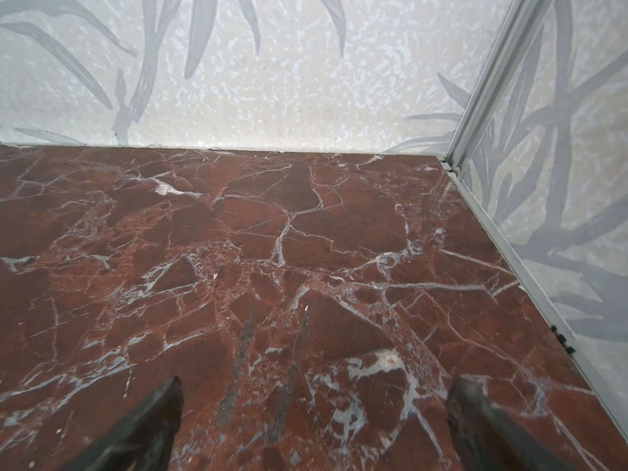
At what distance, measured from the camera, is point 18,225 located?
1.005ft

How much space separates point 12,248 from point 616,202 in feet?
2.12

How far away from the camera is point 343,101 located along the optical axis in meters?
0.45

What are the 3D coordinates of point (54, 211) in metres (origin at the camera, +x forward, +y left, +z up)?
(0.325, 0.322, 0.028)

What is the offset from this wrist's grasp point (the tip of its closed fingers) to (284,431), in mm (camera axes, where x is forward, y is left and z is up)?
(102, 20, -86)

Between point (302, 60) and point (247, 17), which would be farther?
point (302, 60)

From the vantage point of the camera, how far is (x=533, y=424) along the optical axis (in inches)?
8.32

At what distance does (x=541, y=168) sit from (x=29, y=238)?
2.096 feet

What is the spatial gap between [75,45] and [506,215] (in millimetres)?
675

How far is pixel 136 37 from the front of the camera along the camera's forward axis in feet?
1.21

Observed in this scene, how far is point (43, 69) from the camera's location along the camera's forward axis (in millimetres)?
384

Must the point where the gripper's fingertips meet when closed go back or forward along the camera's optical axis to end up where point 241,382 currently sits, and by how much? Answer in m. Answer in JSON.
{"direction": "forward", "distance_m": 0.122}

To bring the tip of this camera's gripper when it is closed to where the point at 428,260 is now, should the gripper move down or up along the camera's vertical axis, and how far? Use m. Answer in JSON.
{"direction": "up", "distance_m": 0.023}

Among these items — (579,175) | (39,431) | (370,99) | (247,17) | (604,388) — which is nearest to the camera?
(39,431)

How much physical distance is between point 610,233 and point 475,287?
14.8 cm

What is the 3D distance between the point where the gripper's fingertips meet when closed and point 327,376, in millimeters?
144

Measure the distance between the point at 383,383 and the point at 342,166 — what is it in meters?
0.31

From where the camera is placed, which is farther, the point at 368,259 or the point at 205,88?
the point at 205,88

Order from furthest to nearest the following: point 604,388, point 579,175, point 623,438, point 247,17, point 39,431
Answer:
point 247,17 → point 579,175 → point 604,388 → point 623,438 → point 39,431

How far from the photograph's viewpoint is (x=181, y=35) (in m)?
0.37

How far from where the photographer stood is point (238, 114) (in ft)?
1.47

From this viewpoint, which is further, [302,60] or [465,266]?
[302,60]

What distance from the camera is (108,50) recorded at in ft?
1.24

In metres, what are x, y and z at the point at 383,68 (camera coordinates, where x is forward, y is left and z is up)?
(0.418, -0.108, 0.245)

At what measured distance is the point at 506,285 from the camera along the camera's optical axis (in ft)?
0.98

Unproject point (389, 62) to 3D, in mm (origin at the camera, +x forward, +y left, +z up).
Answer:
(414, -116, 251)

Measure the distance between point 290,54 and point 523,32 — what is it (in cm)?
32.5
